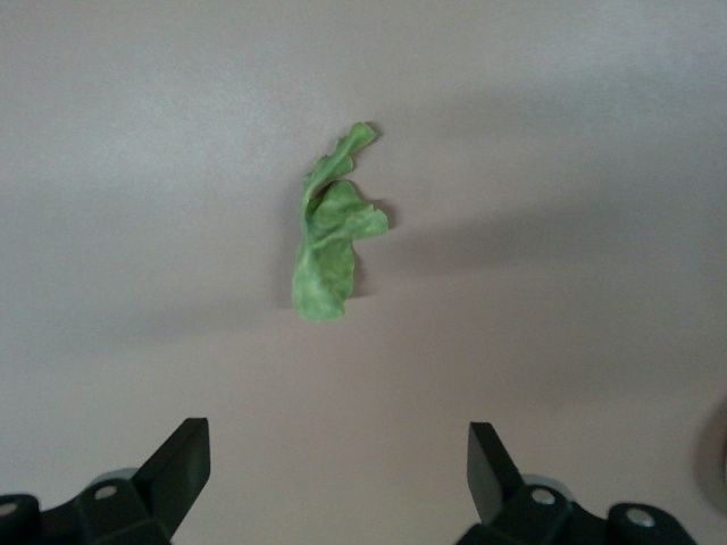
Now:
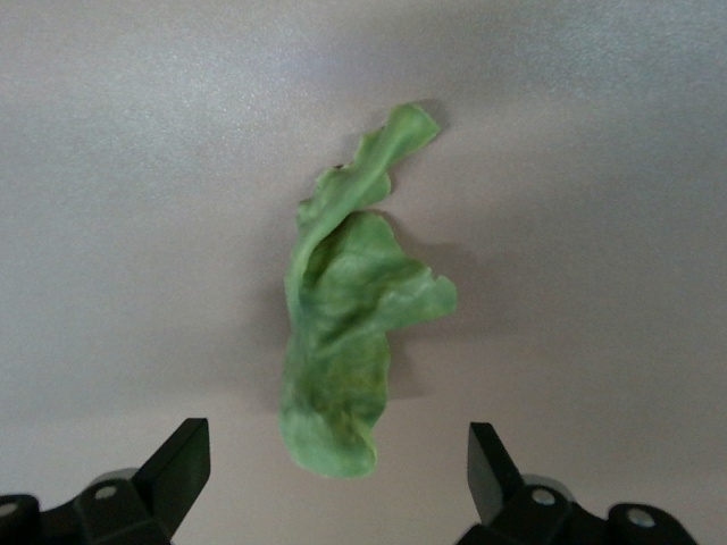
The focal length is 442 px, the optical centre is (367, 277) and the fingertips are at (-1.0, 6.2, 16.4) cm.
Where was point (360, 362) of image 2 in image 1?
[336, 255]
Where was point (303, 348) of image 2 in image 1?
[306, 243]
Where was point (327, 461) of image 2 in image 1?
[318, 310]
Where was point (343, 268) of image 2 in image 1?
[327, 206]
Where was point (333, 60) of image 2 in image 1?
[323, 101]
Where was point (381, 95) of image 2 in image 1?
[347, 119]
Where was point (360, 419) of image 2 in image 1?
[337, 293]
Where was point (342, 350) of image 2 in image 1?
[327, 245]
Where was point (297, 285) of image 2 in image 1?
[303, 212]
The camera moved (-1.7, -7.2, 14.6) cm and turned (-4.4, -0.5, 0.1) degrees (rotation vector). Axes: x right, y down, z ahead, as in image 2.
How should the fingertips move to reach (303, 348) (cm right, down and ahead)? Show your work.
Same point in image 1: (306, 243)
Lens distortion: small
Without the rotation = (306, 243) rotated by (4.4, 0.5, -0.1) degrees = (309, 209)
Parallax in y = 209 - 348 = -139 px
Pixels from centre = 209 - 277 = -68 px
Depth = (focal length · move down - pixels from centre · move ahead) / parallax = (442 · (-7.2) - (-68) · 14.6) / (-139) = (-3182.4 - (-992.8)) / (-139) = -2189.6 / (-139) = 15.8 cm
Right of the camera = (x - centre x) · depth / focal length = (303 - 367) · 15.8 / 442 = -2.3 cm
Down from the camera = (y - centre y) · depth / focal length = (348 - 277) · 15.8 / 442 = 2.5 cm
Offset = (right, down, depth) - fingertips = (-2.3, 2.5, 15.8) - (-1.0, 6.2, 16.4) = (-1.3, -3.7, -0.6) cm
Is that point where the fingertips would close? no
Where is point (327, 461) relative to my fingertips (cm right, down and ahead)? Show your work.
Same point in image 1: (318, 310)
Lens distortion: small
Without the rotation = (318, 310) rotated by (4.4, 0.5, -0.1) degrees = (322, 276)
Parallax in y = 276 - 461 = -185 px
Pixels from centre = 276 - 277 = -1 px
Depth = (focal length · move down - pixels from centre · move ahead) / parallax = (442 · (-7.2) - (-1) · 14.6) / (-185) = (-3182.4 - (-14.6)) / (-185) = -3167.8 / (-185) = 17.1 cm
Right of the camera = (x - centre x) · depth / focal length = (327 - 367) · 17.1 / 442 = -1.5 cm
Down from the camera = (y - centre y) · depth / focal length = (461 - 277) · 17.1 / 442 = 7.1 cm
Offset = (right, down, depth) - fingertips = (-1.5, 7.1, 17.1) - (-1.0, 6.2, 16.4) = (-0.5, 0.9, 0.7) cm
Is that point where the fingertips would close? maybe
